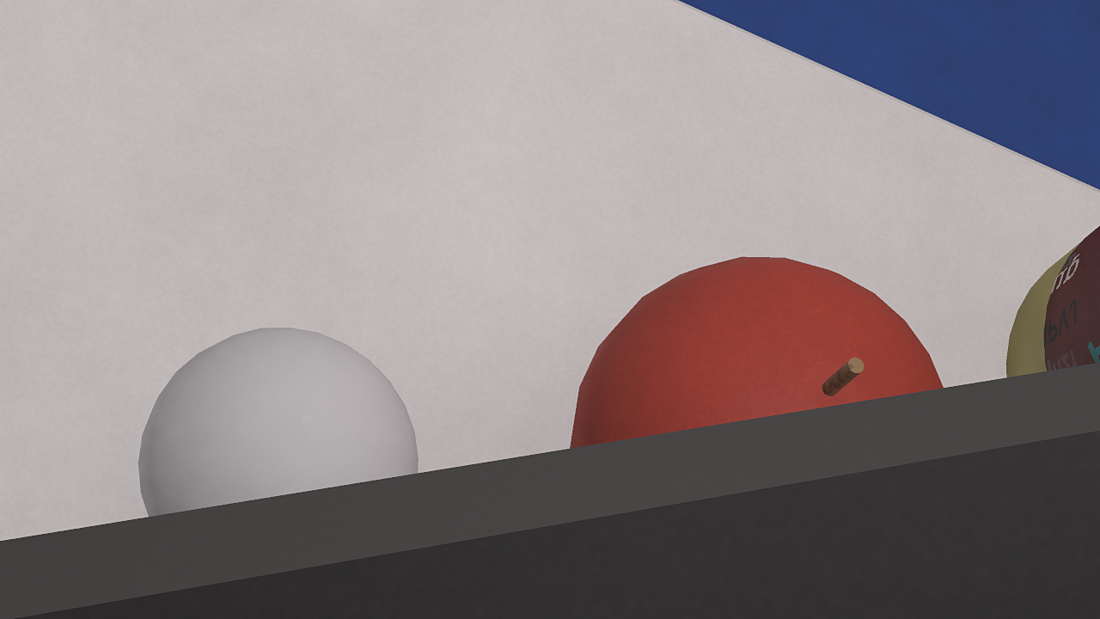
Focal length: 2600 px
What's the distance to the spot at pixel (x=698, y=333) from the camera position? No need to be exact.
40 cm
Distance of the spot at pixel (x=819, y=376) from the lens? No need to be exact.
39 cm
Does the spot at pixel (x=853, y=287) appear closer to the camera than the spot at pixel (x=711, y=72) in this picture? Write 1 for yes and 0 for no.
1
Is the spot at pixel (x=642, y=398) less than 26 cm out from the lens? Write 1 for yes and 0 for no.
0
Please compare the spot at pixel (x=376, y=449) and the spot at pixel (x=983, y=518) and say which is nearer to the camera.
The spot at pixel (x=983, y=518)
